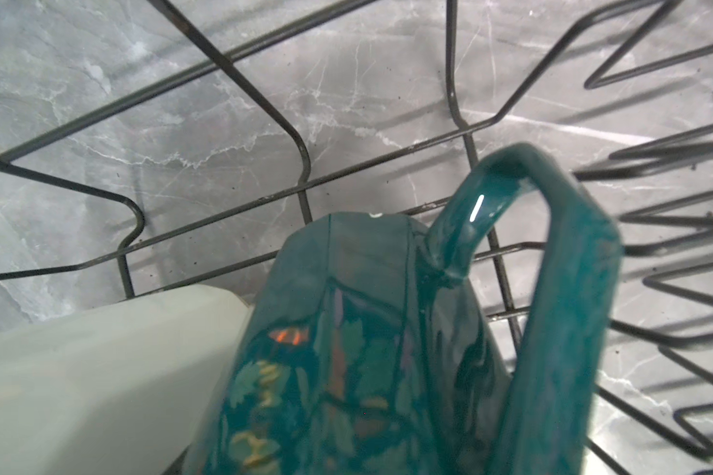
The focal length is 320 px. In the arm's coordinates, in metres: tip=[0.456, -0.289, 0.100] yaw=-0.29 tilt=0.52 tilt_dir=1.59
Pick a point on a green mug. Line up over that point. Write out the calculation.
Green mug: pixel (456, 461)
Where the gripper would land: (394, 359)
Gap right in the image ≈ 0.022 m
Gap up in the image ≈ 0.013 m (measured in the arm's xy plane; from this camera angle, the point appears below the landing spot)
Image right, in the arm's axes = (cos(yaw), sin(yaw)) = (cos(-0.29), sin(-0.29)) = (0.958, -0.286)
Image up, in the arm's axes = (-sin(yaw), cos(yaw)) = (0.286, 0.958)
Move = gap right × image right + gap up × image up = 0.022 × (0.958, -0.286) + 0.013 × (0.286, 0.958) = (0.025, 0.006) m
New position = tip + move = (0.456, -0.289) + (0.025, 0.006) = (0.481, -0.283) m
Distance to move = √(0.025² + 0.006²) = 0.026 m
Lined up before the move (within 0.02 m)? 0.026 ≥ 0.02, so no
